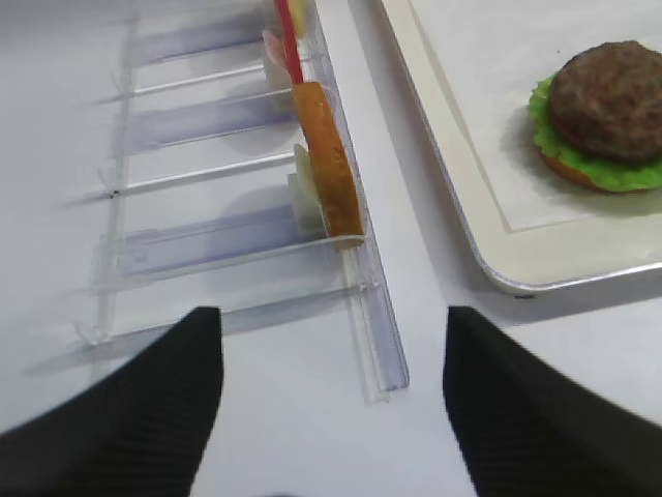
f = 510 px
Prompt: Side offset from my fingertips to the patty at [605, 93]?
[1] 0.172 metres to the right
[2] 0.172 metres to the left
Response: [1]

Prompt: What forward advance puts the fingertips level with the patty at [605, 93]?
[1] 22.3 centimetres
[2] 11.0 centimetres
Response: [1]

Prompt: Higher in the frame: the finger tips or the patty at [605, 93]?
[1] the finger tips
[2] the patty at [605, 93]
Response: [2]

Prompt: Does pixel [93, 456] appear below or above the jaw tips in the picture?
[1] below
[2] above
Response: [1]

